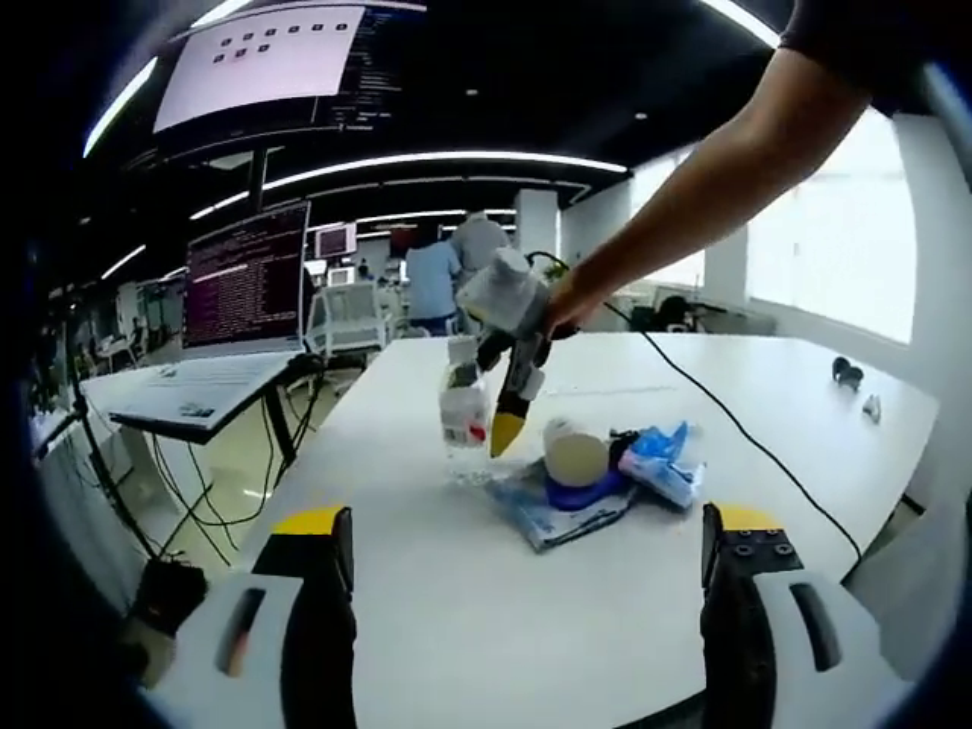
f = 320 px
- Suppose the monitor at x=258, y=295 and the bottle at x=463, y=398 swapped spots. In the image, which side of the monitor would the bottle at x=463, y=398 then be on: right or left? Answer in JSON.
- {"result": "left"}
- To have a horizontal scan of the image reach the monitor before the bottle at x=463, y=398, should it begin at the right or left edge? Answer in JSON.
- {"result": "left"}
